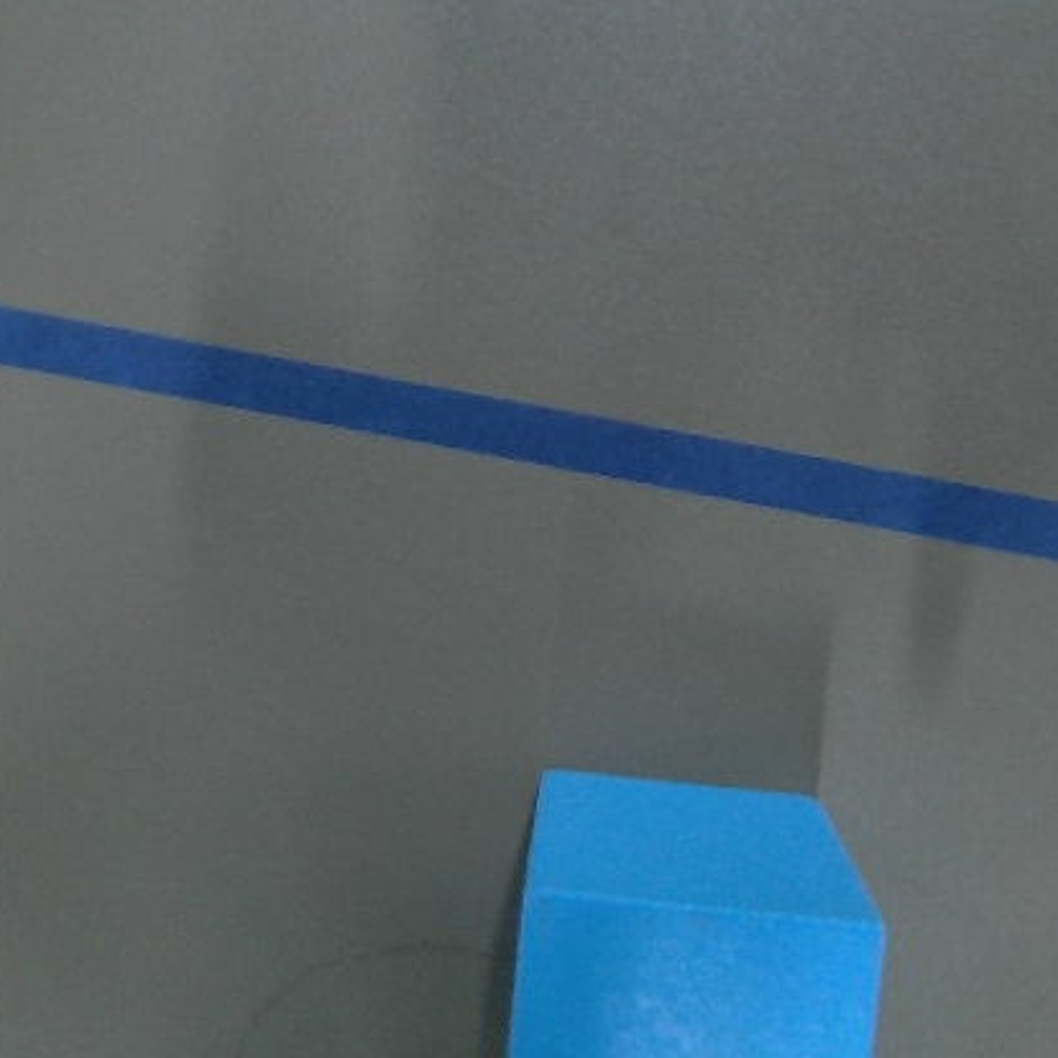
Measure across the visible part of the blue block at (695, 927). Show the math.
Actual span ~ 4.9 cm
Edge pixels: (521, 912), (883, 945)
Span in the image = sqrt((883 - 521)**2 + (945 - 912)**2) = 364 px
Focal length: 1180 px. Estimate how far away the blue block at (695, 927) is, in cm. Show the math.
Depth = focal length * actual span / span in the image = 1180 * 4.9 / 364 = 15.9 cm
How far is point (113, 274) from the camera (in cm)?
20.4
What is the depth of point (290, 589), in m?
0.208
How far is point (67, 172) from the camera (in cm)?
20.3
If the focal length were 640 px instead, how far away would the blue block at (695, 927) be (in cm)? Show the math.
Depth = focal length * actual span / span in the image = 640 * 4.9 / 364 = 8.6 cm
